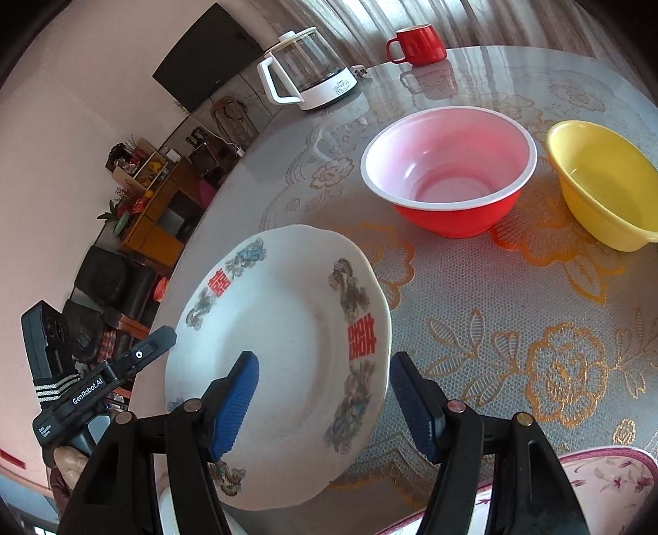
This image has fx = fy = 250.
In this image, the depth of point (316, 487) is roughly 8.8 cm.
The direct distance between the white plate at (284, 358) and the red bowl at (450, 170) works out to 19.3 cm.
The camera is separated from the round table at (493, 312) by 11.9 cm.
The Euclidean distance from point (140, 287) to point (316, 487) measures 251.6 cm.
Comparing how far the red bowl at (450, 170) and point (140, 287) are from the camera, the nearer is the red bowl at (450, 170).
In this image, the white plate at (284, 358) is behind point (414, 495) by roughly 7.9 cm.
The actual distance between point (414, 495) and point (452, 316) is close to 10.4 cm.
